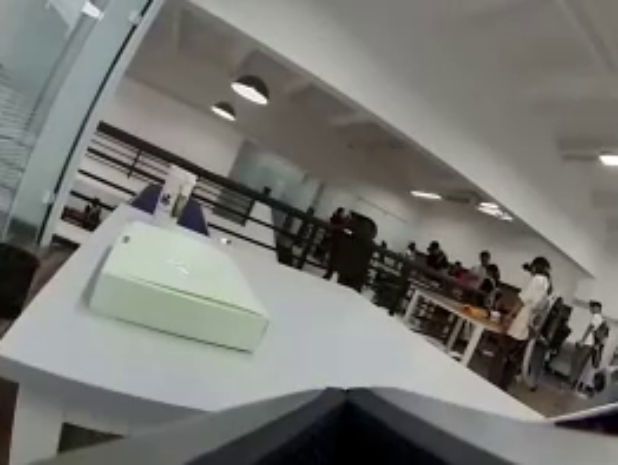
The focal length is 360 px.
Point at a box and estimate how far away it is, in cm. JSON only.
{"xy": [178, 291], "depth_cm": 46.7}
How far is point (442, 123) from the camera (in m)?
3.462
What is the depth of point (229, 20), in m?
2.498
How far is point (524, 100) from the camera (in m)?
3.676
